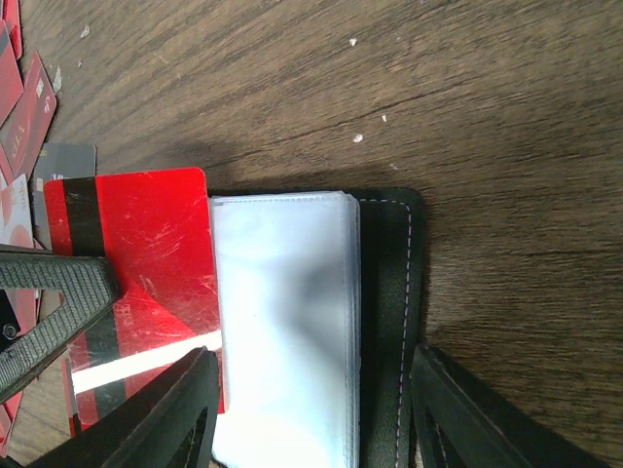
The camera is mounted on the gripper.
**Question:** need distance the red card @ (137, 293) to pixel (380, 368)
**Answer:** around 83 millimetres

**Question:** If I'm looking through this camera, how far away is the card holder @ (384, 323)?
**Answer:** around 99 millimetres

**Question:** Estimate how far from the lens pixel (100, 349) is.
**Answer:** around 131 millimetres

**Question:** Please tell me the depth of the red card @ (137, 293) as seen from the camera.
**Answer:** around 128 millimetres

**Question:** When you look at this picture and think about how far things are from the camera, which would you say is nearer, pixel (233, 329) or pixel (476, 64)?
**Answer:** pixel (476, 64)

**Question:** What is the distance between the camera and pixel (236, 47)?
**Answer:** around 135 millimetres

